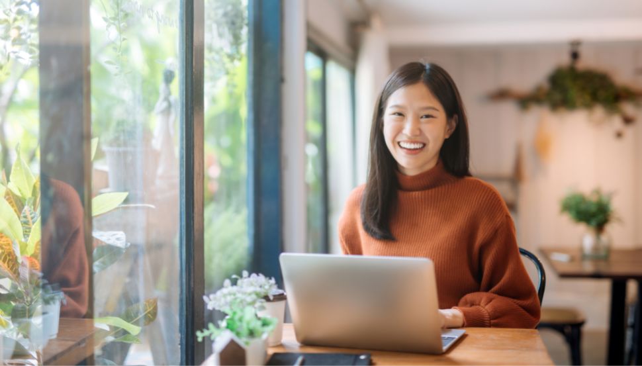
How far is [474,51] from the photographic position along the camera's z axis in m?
6.23

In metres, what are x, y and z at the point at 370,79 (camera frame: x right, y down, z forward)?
(0.37, -0.77, 5.10)

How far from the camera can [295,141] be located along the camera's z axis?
3262mm

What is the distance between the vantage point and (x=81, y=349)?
58.6 inches

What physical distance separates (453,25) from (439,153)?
13.3 feet

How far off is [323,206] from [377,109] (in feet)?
9.94

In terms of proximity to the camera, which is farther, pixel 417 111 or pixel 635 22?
pixel 635 22

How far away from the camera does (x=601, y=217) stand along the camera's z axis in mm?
4234

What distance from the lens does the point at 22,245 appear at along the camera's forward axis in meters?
1.40

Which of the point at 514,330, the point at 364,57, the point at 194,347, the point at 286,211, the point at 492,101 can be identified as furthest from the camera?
the point at 492,101

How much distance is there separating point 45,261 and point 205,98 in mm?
1104

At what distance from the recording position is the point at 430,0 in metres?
4.78

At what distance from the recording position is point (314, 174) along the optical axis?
4.61 meters

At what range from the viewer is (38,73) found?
4.55 ft

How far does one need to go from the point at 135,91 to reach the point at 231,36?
38.4 inches

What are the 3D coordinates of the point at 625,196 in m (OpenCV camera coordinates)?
(2.66, 0.12, 6.01)

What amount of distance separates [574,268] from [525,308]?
8.00 ft

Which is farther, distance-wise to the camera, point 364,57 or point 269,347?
point 364,57

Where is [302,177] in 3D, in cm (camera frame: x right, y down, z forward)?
(-9, -3, 332)

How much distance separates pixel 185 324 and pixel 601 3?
4.10 m

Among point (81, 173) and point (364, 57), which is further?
point (364, 57)

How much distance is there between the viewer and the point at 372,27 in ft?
17.1

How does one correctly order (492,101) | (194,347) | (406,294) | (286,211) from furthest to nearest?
(492,101)
(286,211)
(194,347)
(406,294)
